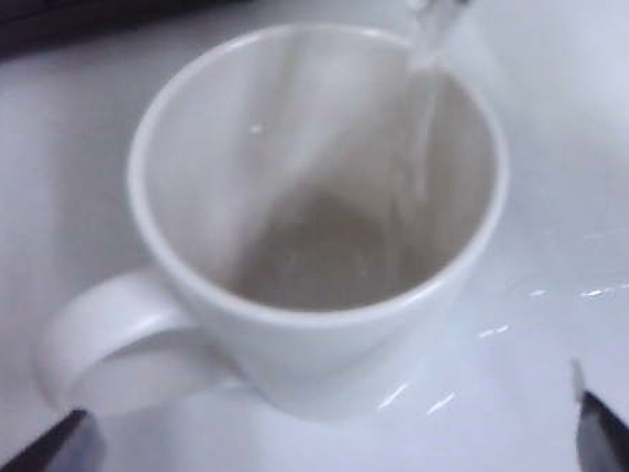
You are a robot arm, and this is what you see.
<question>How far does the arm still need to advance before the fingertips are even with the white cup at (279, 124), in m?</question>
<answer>~0.102 m.</answer>
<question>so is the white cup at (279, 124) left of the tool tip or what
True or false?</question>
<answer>True.</answer>
